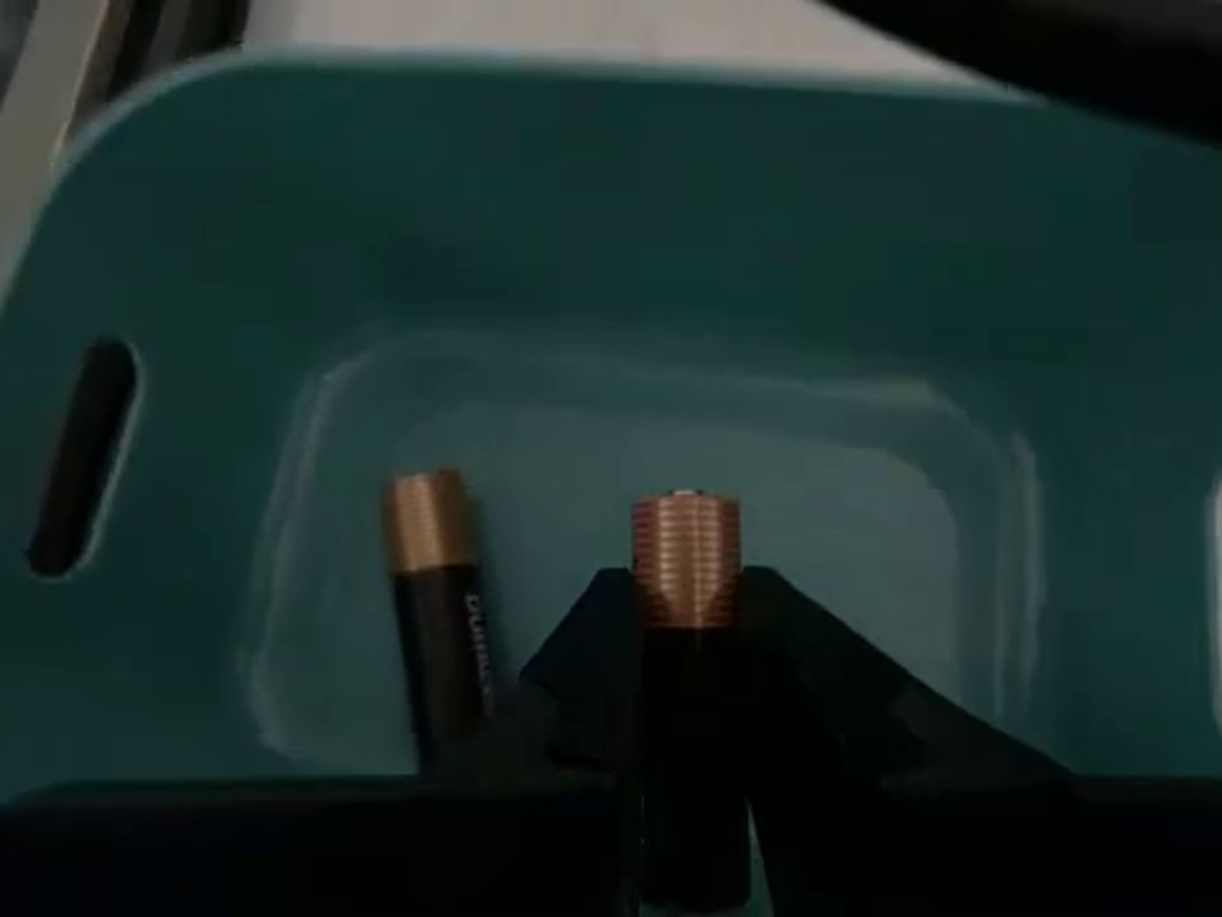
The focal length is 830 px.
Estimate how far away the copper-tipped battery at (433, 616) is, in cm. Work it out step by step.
True span ≈ 1.3 cm
Opposite edges: (399, 621), (482, 610)
Apparent span = √((482 − 399)² + (621 − 610)²) = 84 px
Distance = focal length × true span / apparent span = 830 × 1.3 / 84 = 12.8 cm
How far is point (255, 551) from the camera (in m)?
0.145
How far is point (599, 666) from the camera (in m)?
0.076
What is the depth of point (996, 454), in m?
0.141
